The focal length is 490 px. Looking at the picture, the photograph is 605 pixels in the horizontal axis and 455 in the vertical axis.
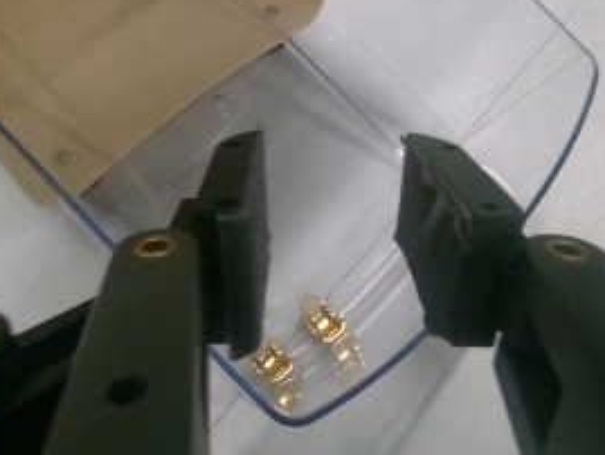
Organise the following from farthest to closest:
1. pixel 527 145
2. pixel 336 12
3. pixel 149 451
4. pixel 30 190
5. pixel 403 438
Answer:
pixel 336 12 → pixel 527 145 → pixel 30 190 → pixel 403 438 → pixel 149 451

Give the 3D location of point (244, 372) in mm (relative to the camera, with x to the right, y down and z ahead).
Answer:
(-17, 43, 146)

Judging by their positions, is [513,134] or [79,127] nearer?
[79,127]

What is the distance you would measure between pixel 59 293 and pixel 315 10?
13.5 cm

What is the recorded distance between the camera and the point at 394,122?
0.188 m

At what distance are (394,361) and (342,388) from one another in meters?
0.018

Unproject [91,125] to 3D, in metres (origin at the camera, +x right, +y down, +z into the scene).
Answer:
(-0.068, -0.033, 0.157)

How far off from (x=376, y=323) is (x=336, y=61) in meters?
0.107

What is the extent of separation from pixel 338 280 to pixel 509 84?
113 millimetres

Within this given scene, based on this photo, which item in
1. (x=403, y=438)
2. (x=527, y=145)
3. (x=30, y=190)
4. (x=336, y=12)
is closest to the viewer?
(x=403, y=438)

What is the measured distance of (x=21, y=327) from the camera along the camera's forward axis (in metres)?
0.148

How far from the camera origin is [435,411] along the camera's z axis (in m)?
0.144

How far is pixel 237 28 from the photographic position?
180 millimetres

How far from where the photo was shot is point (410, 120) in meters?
0.188

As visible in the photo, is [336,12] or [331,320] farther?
[336,12]

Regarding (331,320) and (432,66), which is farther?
(432,66)

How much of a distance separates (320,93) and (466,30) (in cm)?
7.5

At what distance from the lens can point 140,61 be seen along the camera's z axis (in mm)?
169

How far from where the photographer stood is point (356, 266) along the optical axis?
0.532 feet

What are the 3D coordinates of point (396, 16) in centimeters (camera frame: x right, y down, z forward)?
(4.1, -9.2, 21.1)

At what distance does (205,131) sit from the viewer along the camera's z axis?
181 mm

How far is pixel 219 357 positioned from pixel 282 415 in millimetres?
25

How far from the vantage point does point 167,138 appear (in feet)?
0.585
